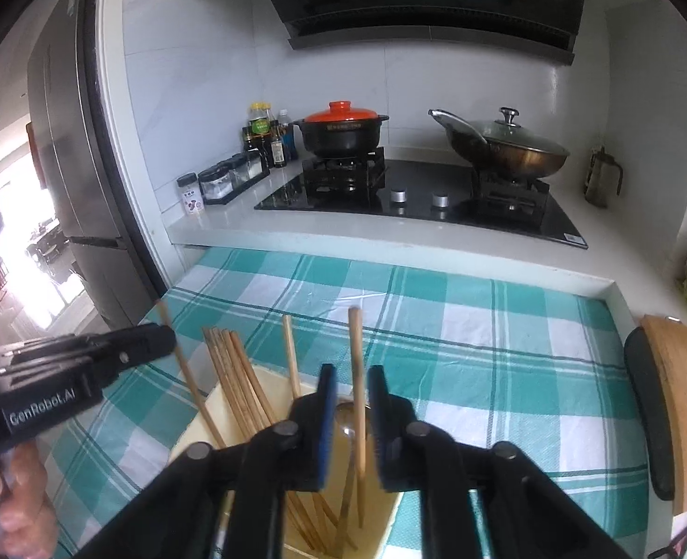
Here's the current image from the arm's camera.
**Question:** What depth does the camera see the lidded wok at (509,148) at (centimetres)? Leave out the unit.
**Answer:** 46.2

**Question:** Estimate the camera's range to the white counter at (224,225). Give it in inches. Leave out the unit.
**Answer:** 24.4

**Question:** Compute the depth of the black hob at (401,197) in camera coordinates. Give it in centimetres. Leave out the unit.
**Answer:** 57.9

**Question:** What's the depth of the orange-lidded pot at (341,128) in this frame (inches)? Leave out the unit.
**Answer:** 24.5

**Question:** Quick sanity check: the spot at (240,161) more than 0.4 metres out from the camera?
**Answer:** Yep

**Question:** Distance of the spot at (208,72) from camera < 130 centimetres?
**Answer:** Yep

